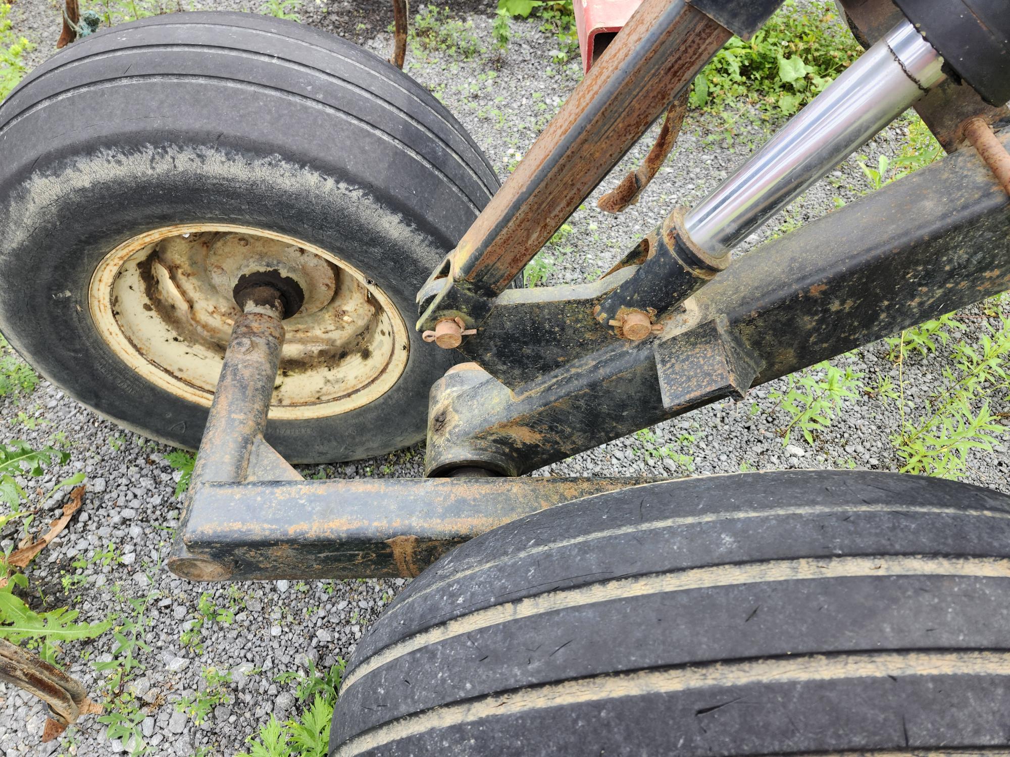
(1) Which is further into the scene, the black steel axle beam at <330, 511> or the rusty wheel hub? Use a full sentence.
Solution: Of the black steel axle beam at <330, 511> and the rusty wheel hub, the one sitting further away is the rusty wheel hub.
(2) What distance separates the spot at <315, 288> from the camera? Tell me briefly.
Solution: The spot at <315, 288> is at a depth of 119.4 cm.
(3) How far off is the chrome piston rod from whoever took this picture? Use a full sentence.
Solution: The chrome piston rod lies at roughly 64.9 cm from the camera.
